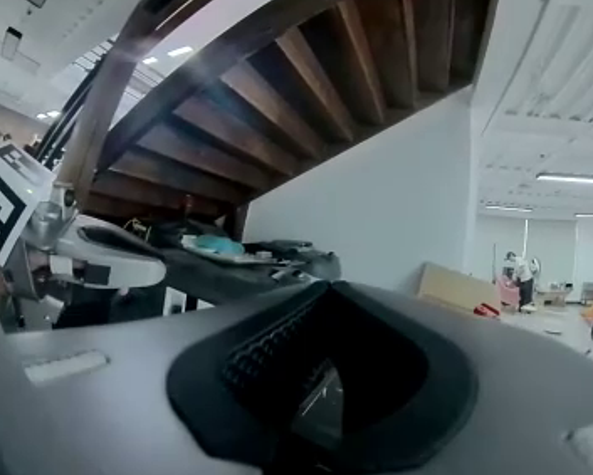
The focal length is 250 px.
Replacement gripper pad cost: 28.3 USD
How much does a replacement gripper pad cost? A replacement gripper pad costs 28.3 USD.
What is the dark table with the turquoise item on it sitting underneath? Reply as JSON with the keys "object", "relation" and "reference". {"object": "dark table", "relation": "under", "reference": "wooden staircase"}
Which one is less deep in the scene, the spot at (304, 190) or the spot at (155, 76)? Should be the spot at (155, 76).
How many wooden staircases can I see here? There is one wooden staircase.
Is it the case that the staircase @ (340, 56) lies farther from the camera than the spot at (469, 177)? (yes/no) No
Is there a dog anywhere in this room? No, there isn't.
